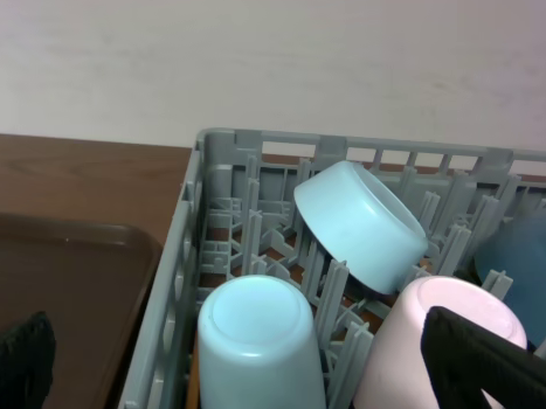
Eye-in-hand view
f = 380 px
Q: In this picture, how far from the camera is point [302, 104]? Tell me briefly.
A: Looks like 58.0 cm.
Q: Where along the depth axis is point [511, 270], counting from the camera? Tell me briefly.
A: 28.2 cm, roughly.
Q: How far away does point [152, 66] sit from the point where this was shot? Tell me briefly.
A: 54.0 cm or so.
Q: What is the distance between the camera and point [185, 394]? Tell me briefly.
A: 24.8 cm, roughly.
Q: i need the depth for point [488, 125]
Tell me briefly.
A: About 61.1 cm from the camera.
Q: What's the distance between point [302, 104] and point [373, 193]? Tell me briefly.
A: Close to 30.6 cm.
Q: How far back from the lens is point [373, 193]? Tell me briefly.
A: 31.1 cm, roughly.
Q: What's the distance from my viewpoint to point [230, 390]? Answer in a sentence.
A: It's 17.4 cm away.
